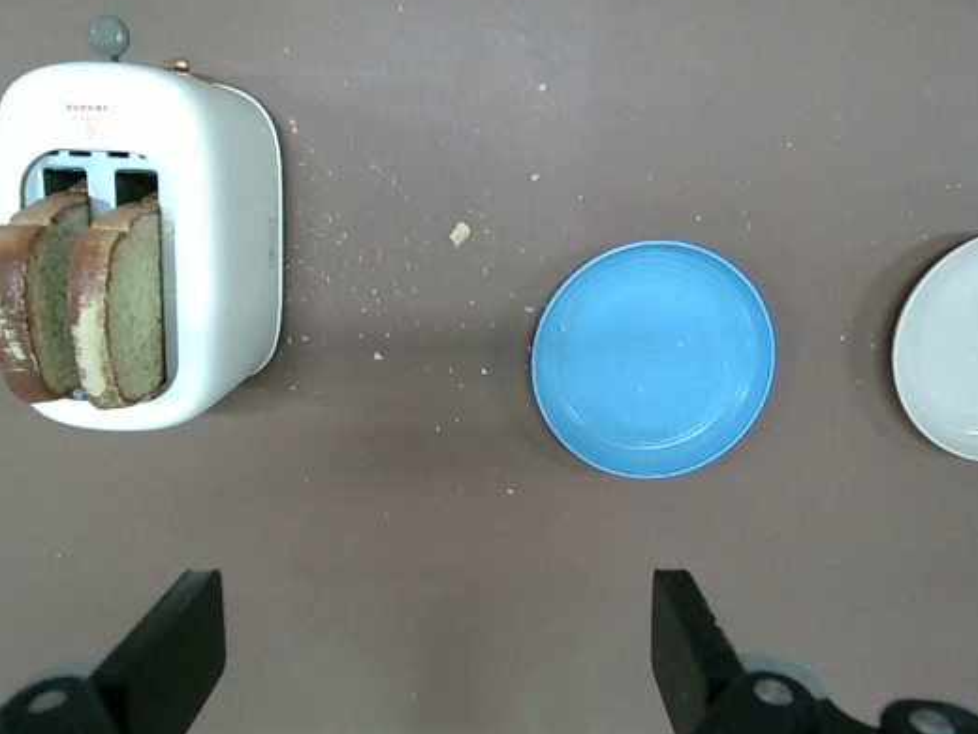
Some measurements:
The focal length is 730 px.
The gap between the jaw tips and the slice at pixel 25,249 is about 12.5 in.
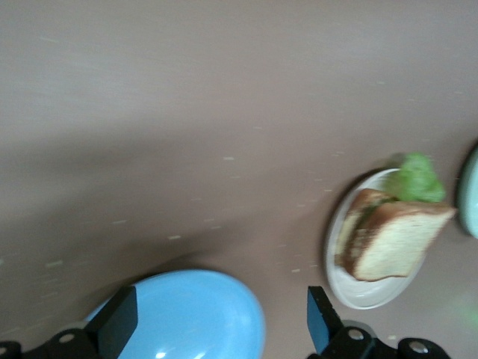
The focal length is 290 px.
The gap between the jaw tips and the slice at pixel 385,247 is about 9.9 in.
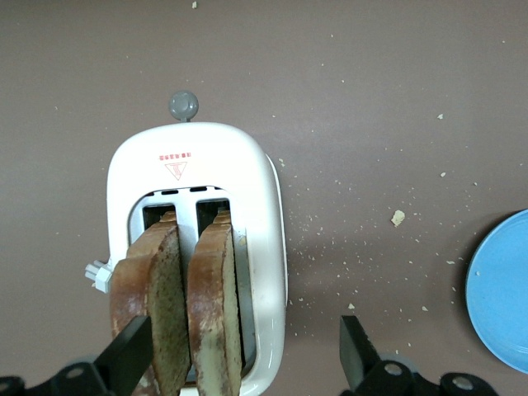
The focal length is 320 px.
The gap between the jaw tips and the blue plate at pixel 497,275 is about 14.1 in.
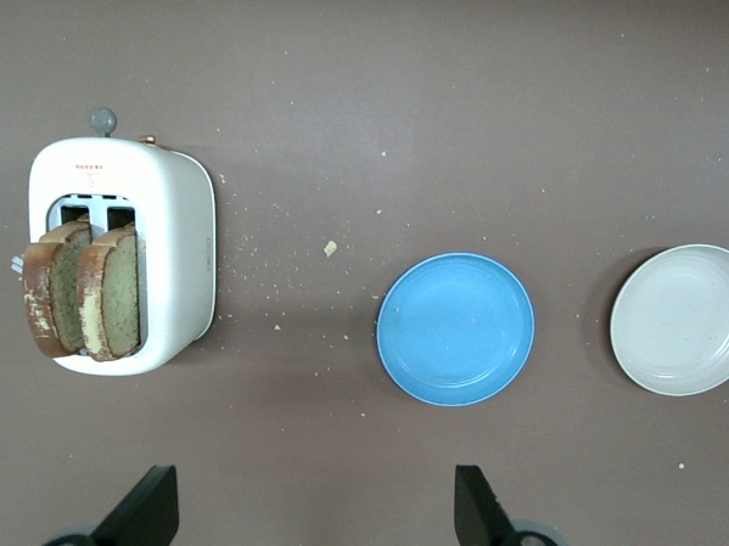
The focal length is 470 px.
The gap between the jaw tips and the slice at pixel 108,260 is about 11.5 in.
